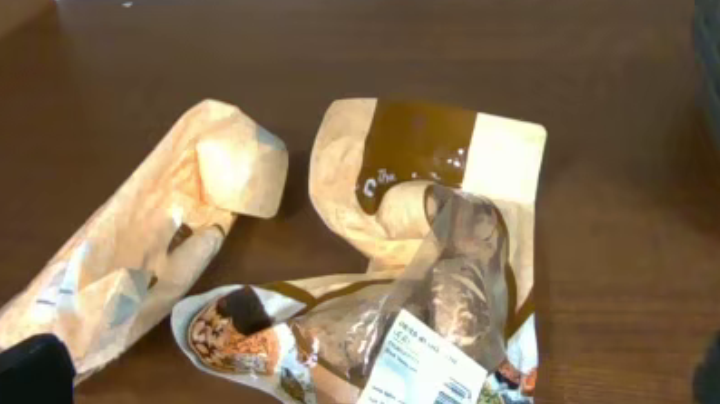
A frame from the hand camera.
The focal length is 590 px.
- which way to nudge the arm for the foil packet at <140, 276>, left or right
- Going by the photo, left.
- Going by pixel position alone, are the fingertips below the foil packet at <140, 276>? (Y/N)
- Y.
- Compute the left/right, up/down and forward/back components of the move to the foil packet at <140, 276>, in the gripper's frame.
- The gripper should go 4.5 inches left, 3.3 inches down and 5.3 inches forward.
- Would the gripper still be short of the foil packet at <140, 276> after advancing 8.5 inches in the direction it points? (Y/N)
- N
